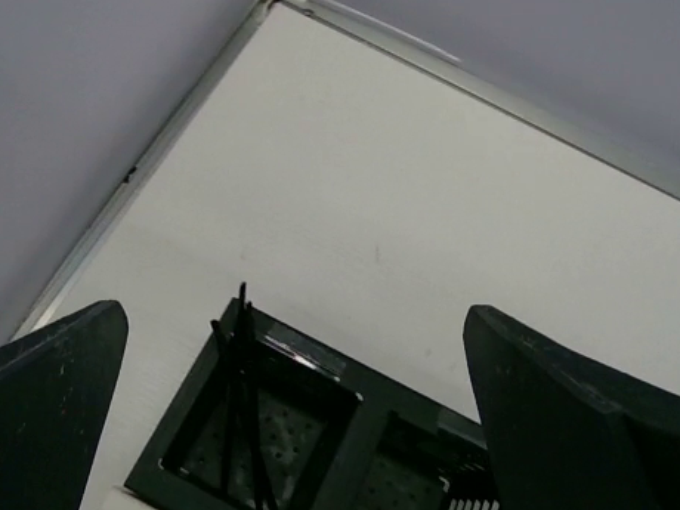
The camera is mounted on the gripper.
Checking: how far is the spot at (74, 346) from my camera right now, in millimetres?
Answer: approximately 117 millimetres
How far does the spot at (664, 51) sit from the spot at (464, 371), in millimetres?
Answer: approximately 305 millimetres
Please tell me the depth of the spot at (664, 51) as seen from the camera. Answer in millimetres.
Answer: approximately 471 millimetres
